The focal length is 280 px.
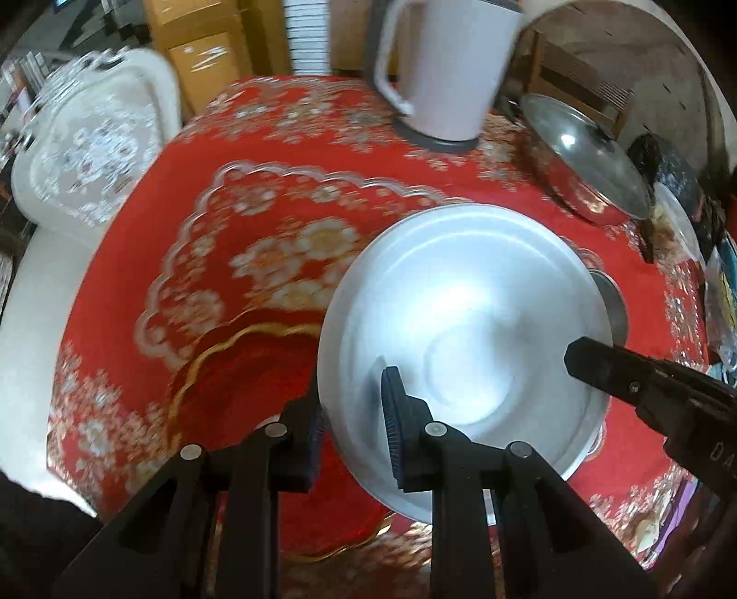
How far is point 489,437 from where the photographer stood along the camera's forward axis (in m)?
0.11

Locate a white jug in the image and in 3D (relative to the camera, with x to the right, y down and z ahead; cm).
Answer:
(441, 69), at (10.1, -26.8, 23.3)

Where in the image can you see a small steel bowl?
(615, 303)

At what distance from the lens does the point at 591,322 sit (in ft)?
0.32

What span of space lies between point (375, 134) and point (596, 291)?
363 mm

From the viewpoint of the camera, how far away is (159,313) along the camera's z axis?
26.3 centimetres

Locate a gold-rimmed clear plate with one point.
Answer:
(216, 363)

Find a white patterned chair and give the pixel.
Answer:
(92,138)

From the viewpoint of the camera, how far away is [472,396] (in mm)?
126

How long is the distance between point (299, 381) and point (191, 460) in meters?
0.12

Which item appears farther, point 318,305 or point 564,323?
point 318,305

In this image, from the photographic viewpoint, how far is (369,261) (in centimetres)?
10.4

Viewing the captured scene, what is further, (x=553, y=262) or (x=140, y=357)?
(x=140, y=357)

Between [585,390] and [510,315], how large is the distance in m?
0.06

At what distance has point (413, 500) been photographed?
8.8 cm

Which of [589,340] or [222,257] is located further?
[222,257]

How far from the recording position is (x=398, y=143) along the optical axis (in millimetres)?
351

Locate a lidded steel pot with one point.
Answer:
(585,156)

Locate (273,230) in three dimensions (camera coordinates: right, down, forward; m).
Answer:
(-0.089, -0.079, 0.297)

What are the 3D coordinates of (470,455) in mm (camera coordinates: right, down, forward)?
(31, 41, 63)

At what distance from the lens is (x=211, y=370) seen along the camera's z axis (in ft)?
0.57

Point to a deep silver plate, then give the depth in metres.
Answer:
(465, 295), 0.129 metres
